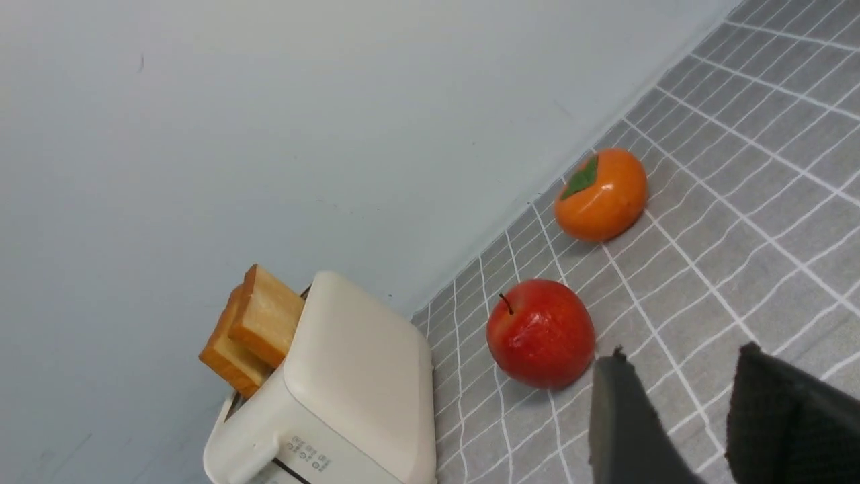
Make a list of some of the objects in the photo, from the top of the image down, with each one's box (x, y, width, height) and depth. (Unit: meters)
orange persimmon: [554, 148, 94, 94], 0.532 m
bread slice: [229, 264, 75, 104], 0.535 m
white toaster: [203, 272, 233, 212], 0.488 m
red apple: [487, 279, 108, 110], 0.444 m
bread slice: [199, 285, 72, 114], 0.501 m

